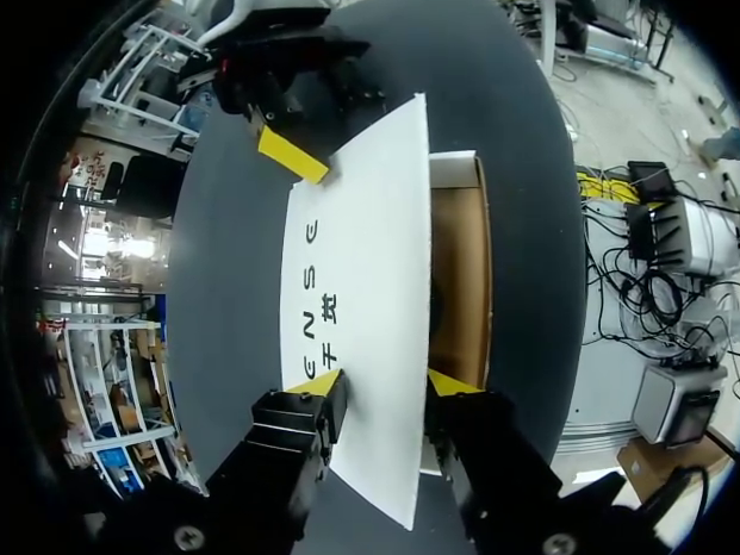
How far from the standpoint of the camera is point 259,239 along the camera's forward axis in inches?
10.72

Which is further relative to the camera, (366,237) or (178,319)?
(178,319)

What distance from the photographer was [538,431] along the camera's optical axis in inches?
4.99

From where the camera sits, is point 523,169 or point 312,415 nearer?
point 312,415

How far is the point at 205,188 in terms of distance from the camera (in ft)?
1.234

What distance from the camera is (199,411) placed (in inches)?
14.03

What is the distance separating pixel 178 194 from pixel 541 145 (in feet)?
6.306

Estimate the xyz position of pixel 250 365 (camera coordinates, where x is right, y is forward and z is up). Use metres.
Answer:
(-0.146, 0.268, -0.105)

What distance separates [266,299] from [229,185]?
210 millimetres

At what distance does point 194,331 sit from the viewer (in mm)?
353

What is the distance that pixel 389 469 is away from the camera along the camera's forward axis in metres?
0.094

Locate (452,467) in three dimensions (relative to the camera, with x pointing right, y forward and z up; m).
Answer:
(0.024, 0.058, -0.058)

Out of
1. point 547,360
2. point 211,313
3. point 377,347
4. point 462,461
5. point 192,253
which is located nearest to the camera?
point 462,461

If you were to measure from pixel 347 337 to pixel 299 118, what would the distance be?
11.1cm

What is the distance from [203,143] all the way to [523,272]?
0.660 metres

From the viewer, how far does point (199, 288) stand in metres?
0.348

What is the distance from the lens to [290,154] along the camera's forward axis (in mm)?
109
